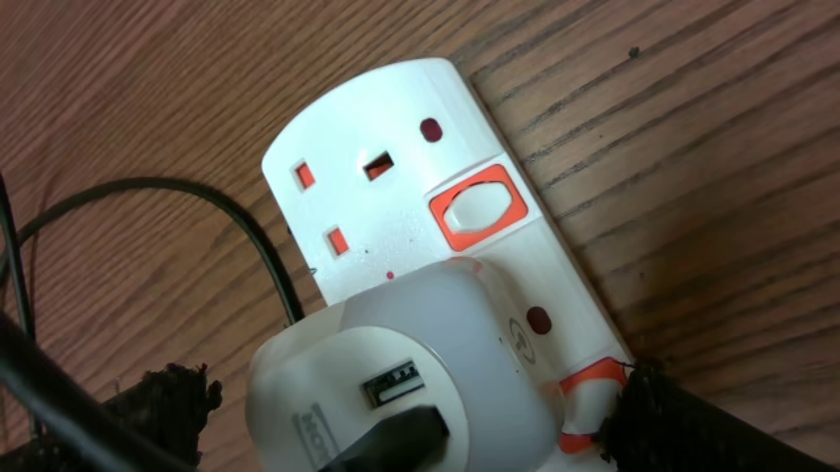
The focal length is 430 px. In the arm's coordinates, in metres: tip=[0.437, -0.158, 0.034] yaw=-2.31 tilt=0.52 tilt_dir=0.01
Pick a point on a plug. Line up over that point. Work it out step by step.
Plug: at (395, 342)
Where the gripper would land: (415, 390)
Gap right in the picture ~ 0.002 m
Gap up in the picture ~ 0.015 m
Picture right, in the arm's axes = (cos(yaw), sin(yaw)) = (cos(-2.31), sin(-2.31)) = (-0.674, -0.739)
Picture up, in the arm's axes = (-sin(yaw), cos(yaw)) = (0.739, -0.674)
Move = gap right * picture right + gap up * picture up = 0.002 * (-0.674, -0.739) + 0.015 * (0.739, -0.674) = (0.010, -0.012) m
Target = tip + move = (0.437, -0.158) + (0.010, -0.012) = (0.447, -0.170) m
Distance to move = sqrt(0.010**2 + (-0.012)**2) = 0.016 m
Lined up before moving (within 0.02 m)? 0.016 < 0.02, so yes
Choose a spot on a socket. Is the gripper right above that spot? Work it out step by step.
Socket: at (395, 198)
Where the gripper would land: (415, 390)
Gap right in the picture ~ -0.012 m
Gap up in the picture ~ 0.043 m
Picture right, in the arm's axes = (cos(yaw), sin(yaw)) = (cos(-2.31), sin(-2.31)) = (-0.674, -0.739)
Picture up, in the arm's axes = (-sin(yaw), cos(yaw)) = (0.739, -0.674)
Move = gap right * picture right + gap up * picture up = -0.012 * (-0.674, -0.739) + 0.043 * (0.739, -0.674) = (0.040, -0.020) m
Target = tip + move = (0.437, -0.158) + (0.040, -0.020) = (0.477, -0.178) m
Distance to move = sqrt(0.040**2 + (-0.020)**2) = 0.045 m
Lined up (within 0.02 m)? 0.045 >= 0.02, so no
